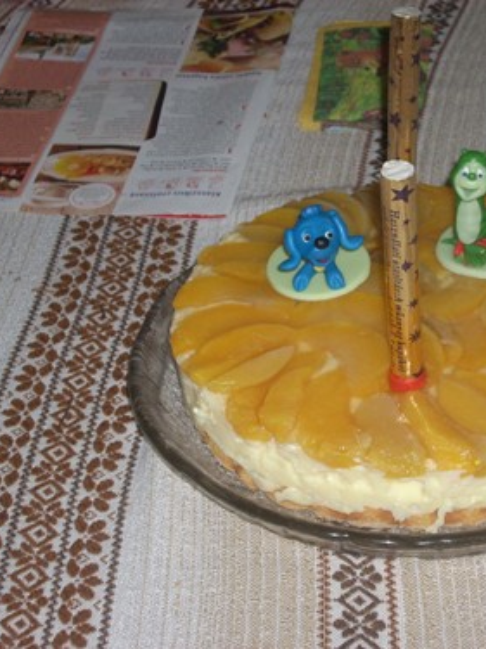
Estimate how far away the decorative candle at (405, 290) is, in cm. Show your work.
Edges: (396, 160), (406, 390)
Physical span ≈ 11.4 cm
Apparent span = sqrt((406 - 396)^2 + (390 - 160)^2) = 230 px
Focal length ≈ 1620 px
Depth = focal length * physical span / apparent span = 1620 * 11.4 / 230 = 80.3 cm
